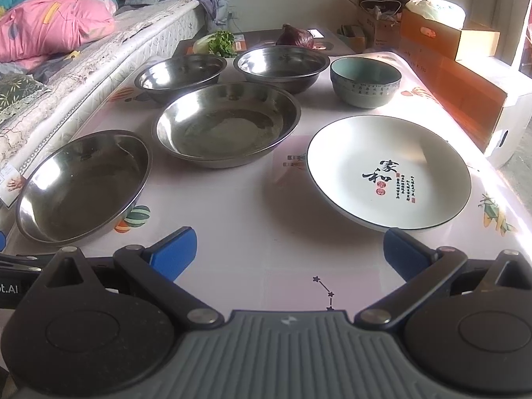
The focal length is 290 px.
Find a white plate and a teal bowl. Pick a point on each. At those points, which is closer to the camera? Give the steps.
White plate: at (386, 172), depth ≈ 31.8 cm
Teal bowl: at (358, 87), depth ≈ 39.9 cm
Comparison: 31.8 < 39.9
Closer: white plate
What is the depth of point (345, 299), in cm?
21.6
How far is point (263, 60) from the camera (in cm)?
53.2
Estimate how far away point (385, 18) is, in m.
1.471
